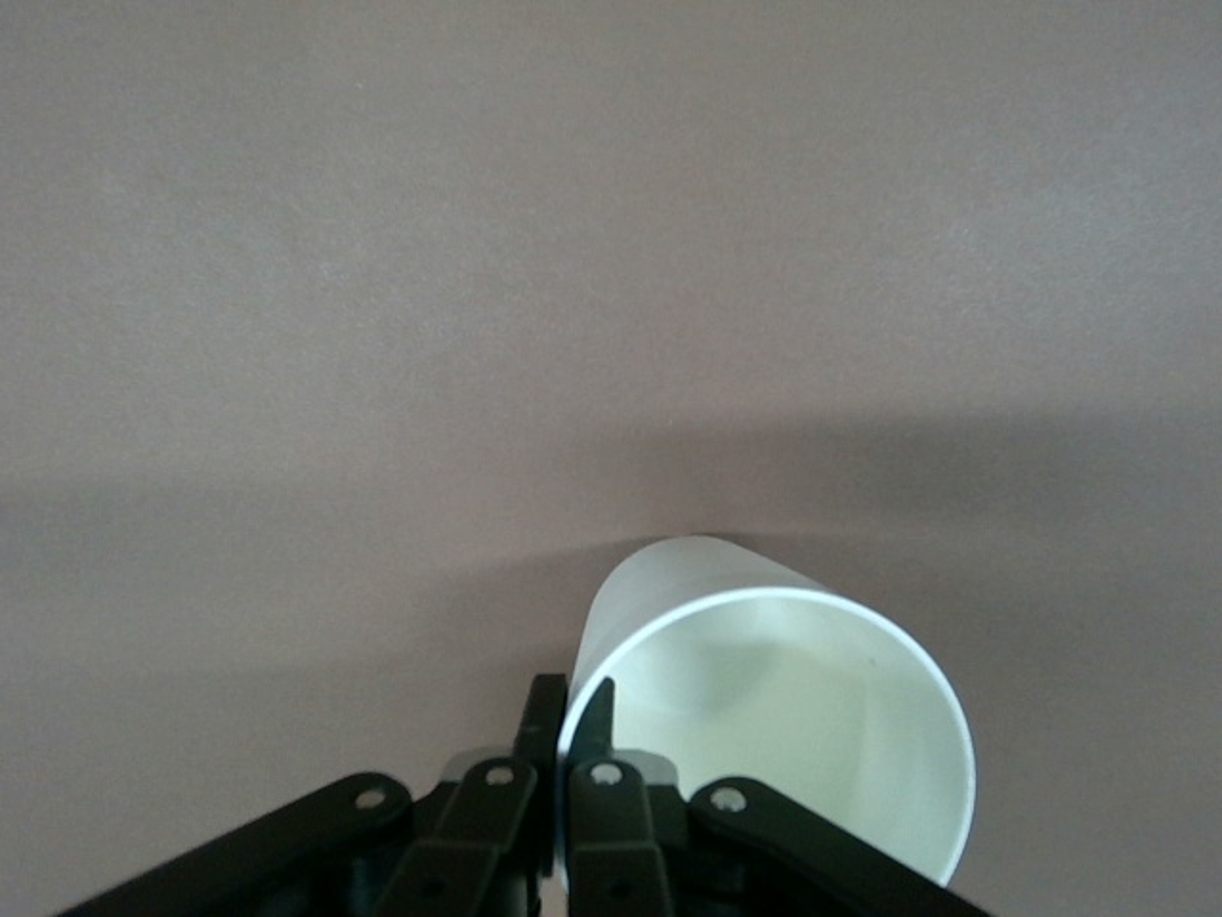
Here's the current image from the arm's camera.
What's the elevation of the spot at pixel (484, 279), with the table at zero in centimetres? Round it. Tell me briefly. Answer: Its height is 0 centimeters.
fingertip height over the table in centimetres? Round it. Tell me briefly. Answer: I'd estimate 5 centimeters.
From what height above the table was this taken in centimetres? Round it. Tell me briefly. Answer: It's 21 centimeters up.
